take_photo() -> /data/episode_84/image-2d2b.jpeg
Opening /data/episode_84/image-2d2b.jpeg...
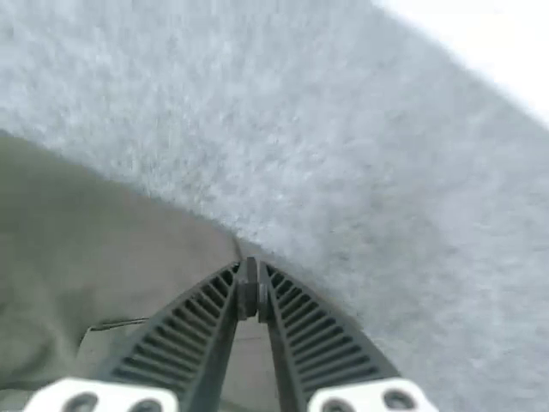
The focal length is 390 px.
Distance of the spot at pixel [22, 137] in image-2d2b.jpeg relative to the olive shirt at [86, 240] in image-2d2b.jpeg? Estimated: 7 cm.
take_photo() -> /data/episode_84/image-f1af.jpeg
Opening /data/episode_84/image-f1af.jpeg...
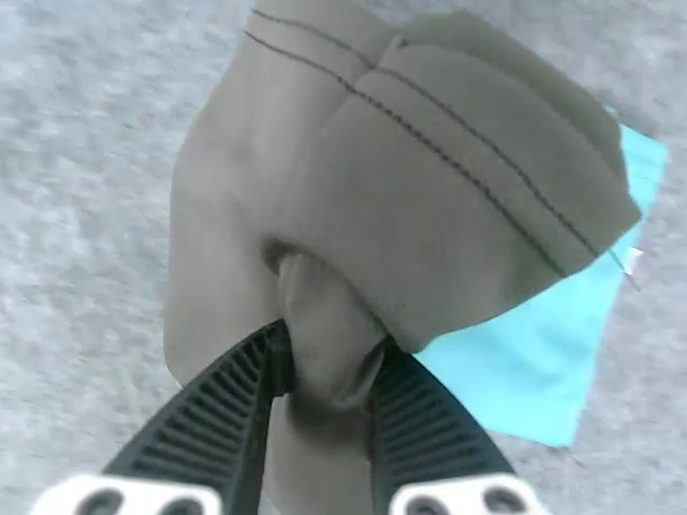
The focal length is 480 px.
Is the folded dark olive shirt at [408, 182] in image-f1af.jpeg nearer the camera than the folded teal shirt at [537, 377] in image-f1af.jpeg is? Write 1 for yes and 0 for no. 1
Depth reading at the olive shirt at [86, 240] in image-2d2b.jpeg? Its depth is about 24 cm.
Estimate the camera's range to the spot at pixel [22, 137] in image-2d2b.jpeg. Maybe 23 cm.
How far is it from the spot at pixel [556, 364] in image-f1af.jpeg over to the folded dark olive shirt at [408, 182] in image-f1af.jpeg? Straight line: 18 cm.
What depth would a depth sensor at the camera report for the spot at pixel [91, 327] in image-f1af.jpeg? Roughly 24 cm from the viewpoint.
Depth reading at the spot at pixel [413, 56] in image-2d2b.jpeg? Somewhere near 31 cm.
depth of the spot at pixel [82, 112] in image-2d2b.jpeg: The depth is 24 cm.
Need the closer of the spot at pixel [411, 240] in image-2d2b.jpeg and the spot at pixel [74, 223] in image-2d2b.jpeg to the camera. That's the spot at pixel [74, 223] in image-2d2b.jpeg.
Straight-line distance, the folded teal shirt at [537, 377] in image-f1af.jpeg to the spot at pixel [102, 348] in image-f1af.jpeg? Close to 22 cm.
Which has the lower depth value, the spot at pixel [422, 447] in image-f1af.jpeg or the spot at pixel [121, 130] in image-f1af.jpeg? Looks like the spot at pixel [422, 447] in image-f1af.jpeg.
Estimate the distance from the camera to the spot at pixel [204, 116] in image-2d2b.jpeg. 26 cm, roughly.
